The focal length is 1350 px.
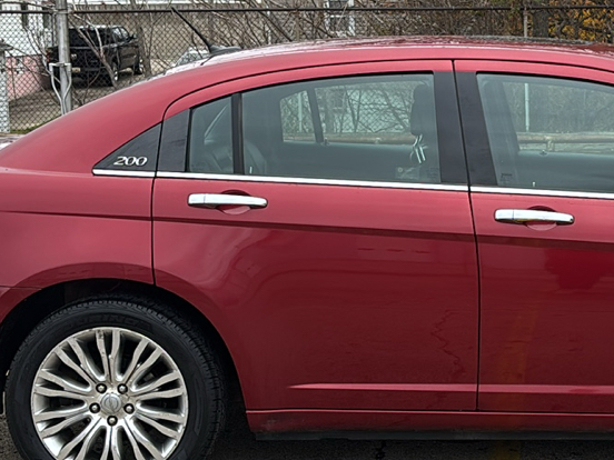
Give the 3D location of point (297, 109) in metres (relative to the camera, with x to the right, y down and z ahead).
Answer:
(-0.03, -0.42, 4.70)

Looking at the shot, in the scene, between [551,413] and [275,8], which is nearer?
[551,413]

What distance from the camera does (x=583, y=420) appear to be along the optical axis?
447 centimetres

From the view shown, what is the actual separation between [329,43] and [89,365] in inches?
54.7

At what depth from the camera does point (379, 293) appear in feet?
14.7

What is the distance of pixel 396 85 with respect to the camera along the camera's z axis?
15.2 ft

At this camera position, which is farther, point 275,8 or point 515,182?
point 275,8

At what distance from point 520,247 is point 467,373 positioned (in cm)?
47

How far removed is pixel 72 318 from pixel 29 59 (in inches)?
1112

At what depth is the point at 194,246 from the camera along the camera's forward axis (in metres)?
4.58

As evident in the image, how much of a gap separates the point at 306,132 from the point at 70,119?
0.84 meters

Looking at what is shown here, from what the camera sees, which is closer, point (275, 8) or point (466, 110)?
point (466, 110)

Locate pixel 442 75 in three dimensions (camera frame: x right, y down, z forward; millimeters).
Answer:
(460, -531, 4589)

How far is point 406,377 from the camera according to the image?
4527 mm

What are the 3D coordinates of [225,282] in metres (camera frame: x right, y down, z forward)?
(-0.26, 0.17, 4.55)

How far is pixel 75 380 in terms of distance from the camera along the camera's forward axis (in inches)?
187

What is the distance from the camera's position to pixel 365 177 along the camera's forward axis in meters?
4.55

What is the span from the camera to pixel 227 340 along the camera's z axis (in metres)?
4.60

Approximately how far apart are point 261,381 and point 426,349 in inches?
22.4

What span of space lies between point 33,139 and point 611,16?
41.7 ft

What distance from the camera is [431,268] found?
443cm
